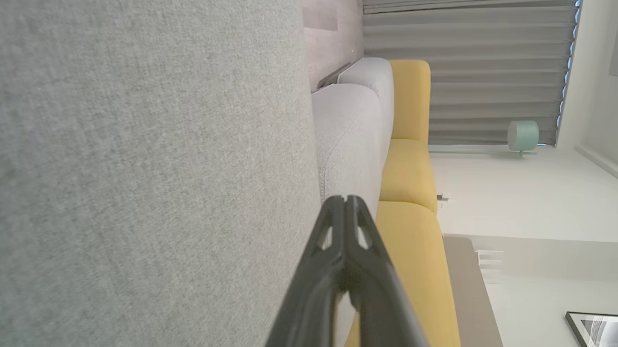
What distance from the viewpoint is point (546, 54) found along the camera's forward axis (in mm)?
2966

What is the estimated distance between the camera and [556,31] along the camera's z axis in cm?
288.0

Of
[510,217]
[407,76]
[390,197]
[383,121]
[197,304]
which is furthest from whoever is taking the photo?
[407,76]

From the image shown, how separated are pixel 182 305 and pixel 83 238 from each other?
0.06 meters

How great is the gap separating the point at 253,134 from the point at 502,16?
359.4 centimetres

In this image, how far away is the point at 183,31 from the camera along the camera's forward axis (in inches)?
6.51

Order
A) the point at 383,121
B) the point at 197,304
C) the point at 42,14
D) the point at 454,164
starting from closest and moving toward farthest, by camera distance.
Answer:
the point at 42,14, the point at 197,304, the point at 383,121, the point at 454,164

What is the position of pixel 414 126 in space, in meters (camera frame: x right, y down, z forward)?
(0.880, -0.391, 2.728)

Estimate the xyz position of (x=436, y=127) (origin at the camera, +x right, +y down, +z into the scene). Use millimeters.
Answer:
(1366, -496, 3486)

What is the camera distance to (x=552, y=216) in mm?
2012

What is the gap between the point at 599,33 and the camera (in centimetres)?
272.6

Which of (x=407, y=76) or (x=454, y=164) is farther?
(x=454, y=164)

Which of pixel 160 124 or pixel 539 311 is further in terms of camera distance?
pixel 539 311

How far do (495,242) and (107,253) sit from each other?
83.86 inches

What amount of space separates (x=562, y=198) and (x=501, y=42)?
1648 mm

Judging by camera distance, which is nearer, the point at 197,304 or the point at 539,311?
the point at 197,304

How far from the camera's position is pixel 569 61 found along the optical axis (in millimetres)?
2904

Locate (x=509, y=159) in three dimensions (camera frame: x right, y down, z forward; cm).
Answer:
(193.4, -13.7, 305.2)

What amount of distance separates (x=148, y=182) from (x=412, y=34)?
354.3cm

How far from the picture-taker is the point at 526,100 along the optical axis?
315.2 centimetres

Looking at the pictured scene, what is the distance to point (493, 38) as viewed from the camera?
304.2 cm

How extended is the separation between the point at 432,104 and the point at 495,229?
5.985ft

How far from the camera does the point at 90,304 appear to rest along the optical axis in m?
0.12
